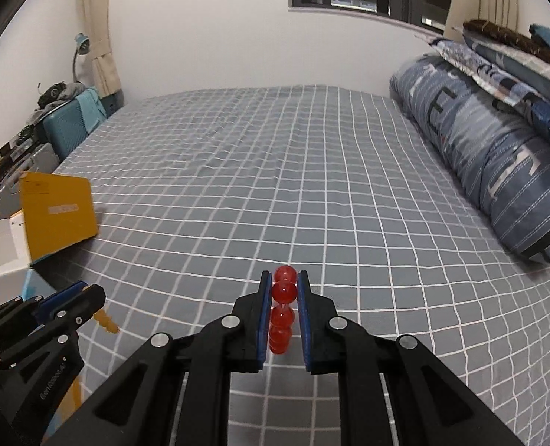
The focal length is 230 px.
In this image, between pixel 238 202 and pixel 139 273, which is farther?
pixel 238 202

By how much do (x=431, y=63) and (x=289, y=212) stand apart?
0.767 metres

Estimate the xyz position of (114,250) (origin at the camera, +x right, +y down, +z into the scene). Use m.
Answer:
(-0.291, 0.049, 0.336)

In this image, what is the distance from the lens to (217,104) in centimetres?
81.2

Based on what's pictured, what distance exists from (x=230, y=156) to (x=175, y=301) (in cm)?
39.6

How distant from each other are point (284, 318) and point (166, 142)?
0.734 metres

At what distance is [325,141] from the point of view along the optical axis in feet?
1.995

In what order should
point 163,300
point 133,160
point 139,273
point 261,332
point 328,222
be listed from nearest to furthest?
point 261,332
point 163,300
point 139,273
point 328,222
point 133,160

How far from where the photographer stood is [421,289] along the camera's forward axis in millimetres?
263

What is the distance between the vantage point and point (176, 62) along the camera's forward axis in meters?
0.821

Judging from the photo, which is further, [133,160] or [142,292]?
[133,160]

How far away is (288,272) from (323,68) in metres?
0.982

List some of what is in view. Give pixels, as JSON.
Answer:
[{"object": "red bead bracelet", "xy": [282, 308]}, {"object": "rolled blue quilt", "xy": [495, 166]}]

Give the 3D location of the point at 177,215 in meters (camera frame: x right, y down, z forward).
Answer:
(-0.183, -0.014, 0.403)

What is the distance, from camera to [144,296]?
0.895 ft

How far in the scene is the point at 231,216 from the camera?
39.8 cm

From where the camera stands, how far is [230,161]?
0.542 meters

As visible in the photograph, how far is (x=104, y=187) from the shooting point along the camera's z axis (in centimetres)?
49.8
